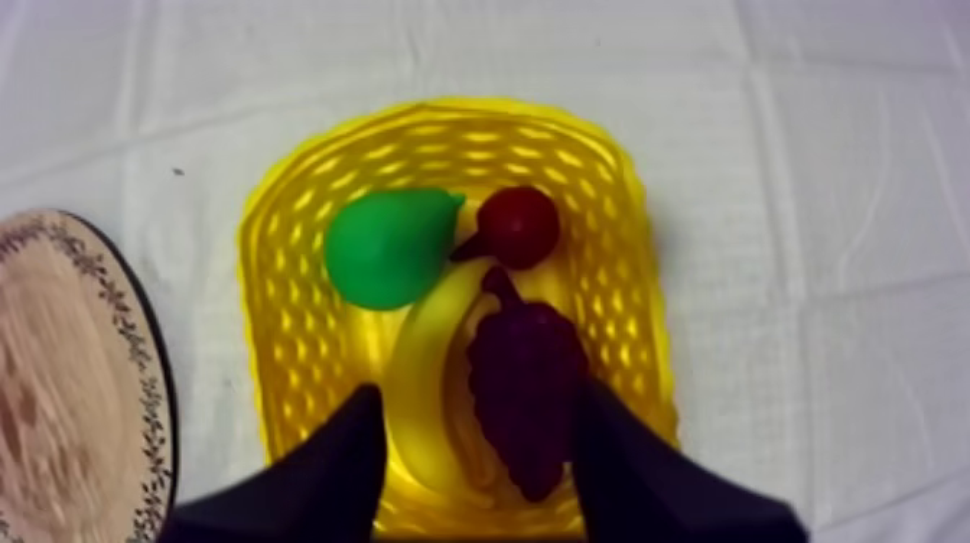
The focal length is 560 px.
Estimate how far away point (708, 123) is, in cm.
34.6
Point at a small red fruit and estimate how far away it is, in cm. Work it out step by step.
Location: (517, 226)
Opposite edges: (477, 221), (557, 233)
Span in pixels = sqrt((557 - 477)^2 + (233 - 221)^2) = 81 px
Actual span: about 4.4 cm
Distance = focal length * actual span / span in pixels = 560 * 4.4 / 81 = 30.4 cm
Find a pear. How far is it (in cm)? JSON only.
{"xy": [387, 249], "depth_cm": 27.8}
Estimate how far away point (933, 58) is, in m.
0.352
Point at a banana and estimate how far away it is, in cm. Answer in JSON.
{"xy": [425, 377], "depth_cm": 30.3}
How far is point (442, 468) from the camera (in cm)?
30.5
